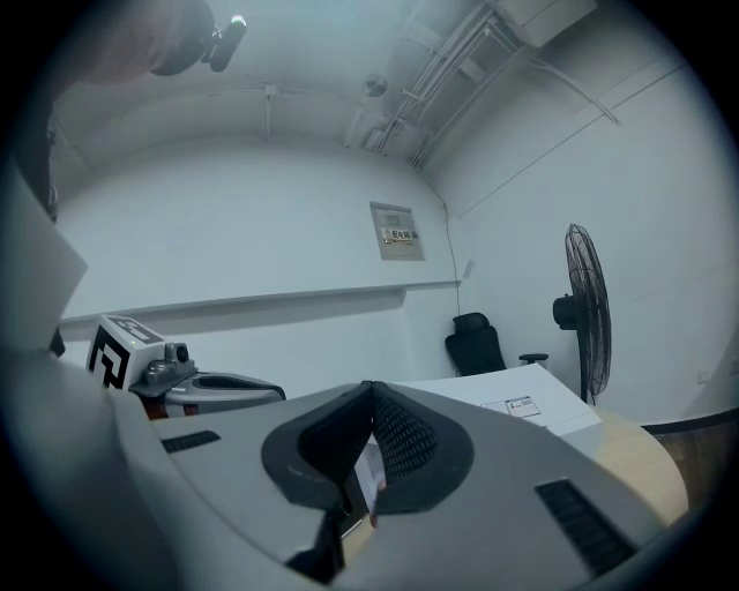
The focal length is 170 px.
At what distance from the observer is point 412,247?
1462 mm

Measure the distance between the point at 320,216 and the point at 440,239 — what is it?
1143 millimetres

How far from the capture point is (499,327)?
1336 mm

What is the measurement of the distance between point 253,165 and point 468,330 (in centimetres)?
221.2

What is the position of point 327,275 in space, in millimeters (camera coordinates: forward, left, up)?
(1082, 290, 139)

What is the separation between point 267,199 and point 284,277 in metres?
0.615

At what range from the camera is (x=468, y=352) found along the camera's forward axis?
1.285 m

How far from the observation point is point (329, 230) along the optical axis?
116.2cm

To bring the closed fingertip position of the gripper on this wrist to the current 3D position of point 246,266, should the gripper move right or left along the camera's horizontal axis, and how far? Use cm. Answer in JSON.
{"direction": "left", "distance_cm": 73.8}

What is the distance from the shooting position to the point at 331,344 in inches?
44.47

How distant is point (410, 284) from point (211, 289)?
133.2 centimetres

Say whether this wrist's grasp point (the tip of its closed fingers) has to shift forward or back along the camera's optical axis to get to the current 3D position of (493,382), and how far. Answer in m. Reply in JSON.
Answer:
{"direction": "forward", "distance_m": 0.252}

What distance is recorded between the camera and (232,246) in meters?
0.873

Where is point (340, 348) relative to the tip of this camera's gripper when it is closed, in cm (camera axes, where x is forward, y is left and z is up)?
(104.1, 21.6, -29.3)

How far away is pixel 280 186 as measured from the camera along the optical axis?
1.079 meters

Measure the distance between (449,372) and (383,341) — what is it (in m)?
0.660

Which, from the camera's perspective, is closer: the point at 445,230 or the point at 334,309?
the point at 334,309

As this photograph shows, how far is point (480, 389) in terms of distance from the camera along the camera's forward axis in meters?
0.347

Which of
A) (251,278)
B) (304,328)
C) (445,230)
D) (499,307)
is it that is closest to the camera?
(251,278)

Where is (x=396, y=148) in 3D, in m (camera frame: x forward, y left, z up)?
(1.595, -0.265, 1.669)

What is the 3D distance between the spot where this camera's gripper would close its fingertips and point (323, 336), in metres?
1.085

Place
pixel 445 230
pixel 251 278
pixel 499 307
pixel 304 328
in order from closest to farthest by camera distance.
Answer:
1. pixel 251 278
2. pixel 304 328
3. pixel 499 307
4. pixel 445 230

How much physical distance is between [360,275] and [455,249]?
1.054 m

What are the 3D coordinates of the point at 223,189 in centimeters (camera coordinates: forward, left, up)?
(89.5, 106.3, 76.5)

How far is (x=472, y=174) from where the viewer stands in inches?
53.67

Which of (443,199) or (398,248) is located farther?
(443,199)
